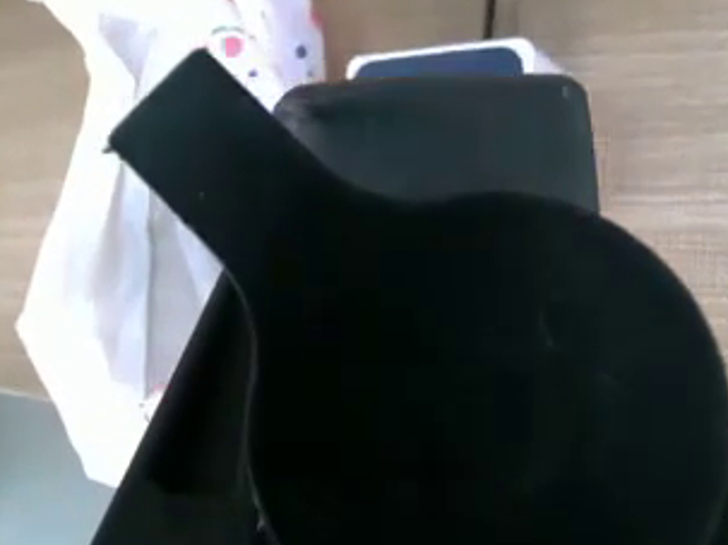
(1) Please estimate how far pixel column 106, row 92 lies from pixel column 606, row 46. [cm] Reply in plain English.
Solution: Measured point to point, pixel column 106, row 92 and pixel column 606, row 46 are 32.5 cm apart.
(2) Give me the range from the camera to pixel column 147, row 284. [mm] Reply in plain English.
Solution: The distance between the lens and pixel column 147, row 284 is 494 mm.
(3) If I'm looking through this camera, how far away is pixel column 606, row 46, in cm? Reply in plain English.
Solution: Pixel column 606, row 46 has a depth from the camera of 37.7 cm.
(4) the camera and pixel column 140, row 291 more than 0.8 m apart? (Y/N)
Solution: N
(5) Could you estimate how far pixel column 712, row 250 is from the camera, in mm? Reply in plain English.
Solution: Seen from the camera, pixel column 712, row 250 lies at a depth of 340 mm.
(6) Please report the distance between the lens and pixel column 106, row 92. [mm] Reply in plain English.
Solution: In camera coordinates, pixel column 106, row 92 has a depth of 527 mm.
